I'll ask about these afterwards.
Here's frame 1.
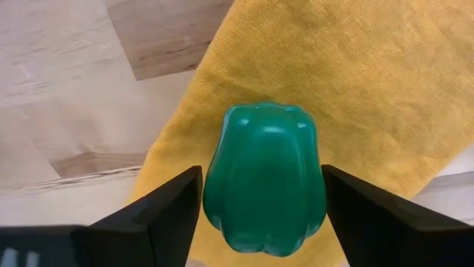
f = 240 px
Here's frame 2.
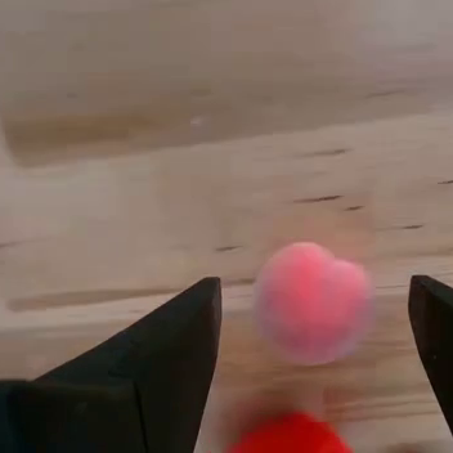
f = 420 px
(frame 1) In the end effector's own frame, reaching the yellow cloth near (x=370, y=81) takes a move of 0.039 m right, 0.042 m up and 0.002 m back.
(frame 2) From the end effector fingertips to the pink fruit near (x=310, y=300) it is 0.020 m.
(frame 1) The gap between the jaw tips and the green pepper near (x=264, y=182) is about 0.031 m.
